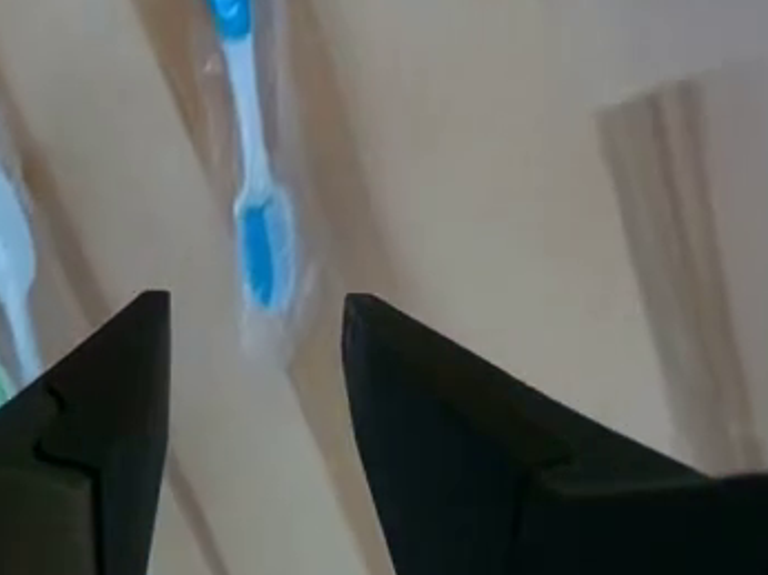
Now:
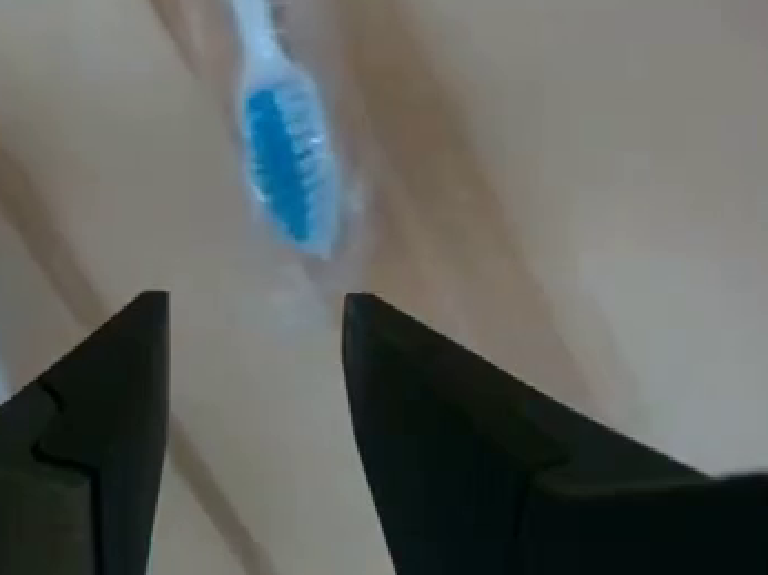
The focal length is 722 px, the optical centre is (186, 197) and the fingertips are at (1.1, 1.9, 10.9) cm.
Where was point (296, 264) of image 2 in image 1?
[260, 322]
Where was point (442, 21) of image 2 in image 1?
[380, 175]
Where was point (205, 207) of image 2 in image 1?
[203, 274]
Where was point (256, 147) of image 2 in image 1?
[246, 243]
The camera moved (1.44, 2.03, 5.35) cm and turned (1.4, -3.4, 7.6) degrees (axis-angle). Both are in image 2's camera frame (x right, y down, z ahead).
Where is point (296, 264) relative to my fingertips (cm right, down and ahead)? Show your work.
In image 1: (260, 322)
Lens distortion: small
Without the rotation = (260, 322) rotated by (-1.4, 3.4, -7.6) degrees = (321, 327)
Disparity in y = 327 - 264 = 63 px
Pixels from centre = 327 - 197 = 130 px
Depth = (focal length * move down - pixels from centre * move ahead) / disparity = (722 * 2.03 - 130 * 5.35) / 63 = (1465.66 - 695.5) / 63 = 770.16 / 63 = 12.2 cm
Right of the camera = (x - centre x) * depth / focal length = (296 - 186) * 12.2 / 722 = 1.9 cm
Down from the camera = (y - centre y) * depth / focal length = (264 - 197) * 12.2 / 722 = 1.1 cm
Offset = (right, down, depth) - fingertips = (1.9, 1.1, 12.2) - (1.1, 1.9, 10.9) = (0.8, -0.8, 1.3) cm
Is that point where the fingertips would close? no
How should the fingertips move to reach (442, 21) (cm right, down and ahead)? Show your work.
In image 1: (380, 175)
Lens distortion: small
Without the rotation = (380, 175) rotated by (-1.4, 3.4, -7.6) degrees = (423, 164)
Disparity in y = 164 - 21 = 143 px
Pixels from centre = 164 - 197 = -33 px
Depth = (focal length * move down - pixels from centre * move ahead) / disparity = (722 * 2.03 - (-33) * 5.35) / 143 = (1465.66 - (-176.55)) / 143 = 1642.21 / 143 = 11.5 cm
Right of the camera = (x - centre x) * depth / focal length = (442 - 186) * 11.5 / 722 = 4.1 cm
Down from the camera = (y - centre y) * depth / focal length = (21 - 197) * 11.5 / 722 = -2.8 cm
Offset = (right, down, depth) - fingertips = (4.1, -2.8, 11.5) - (1.1, 1.9, 10.9) = (3.0, -4.7, 0.6) cm
Is that point where the fingertips would close? no
